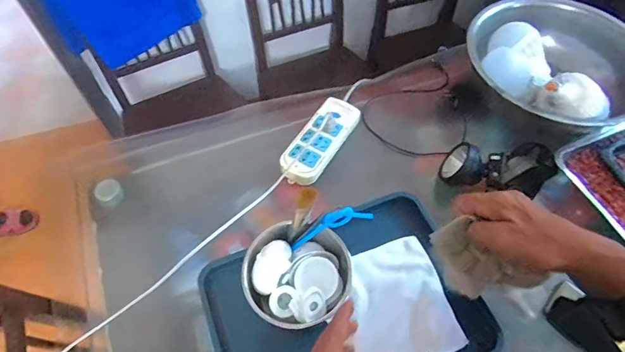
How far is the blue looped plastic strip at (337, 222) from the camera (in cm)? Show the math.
Edges: (291, 247), (372, 214)
Real span ≈ 12.6 cm
Span in the image = √((372 - 291)² + (247 - 214)²) = 87 px
Focal length ≈ 400 px
Distance from the camera = focal length · real span / span in the image = 400 · 12.6 / 87 = 57.9 cm
